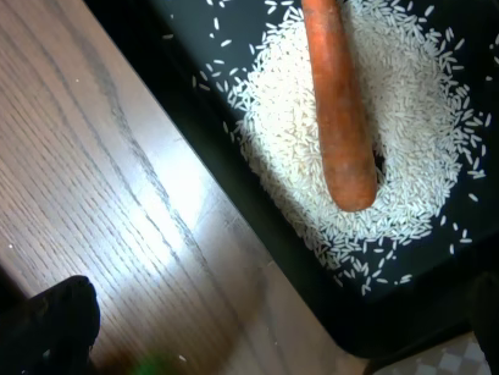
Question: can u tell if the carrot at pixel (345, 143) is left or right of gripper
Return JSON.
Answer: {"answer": "right"}

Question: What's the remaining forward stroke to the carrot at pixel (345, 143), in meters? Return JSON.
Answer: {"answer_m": 0.121}

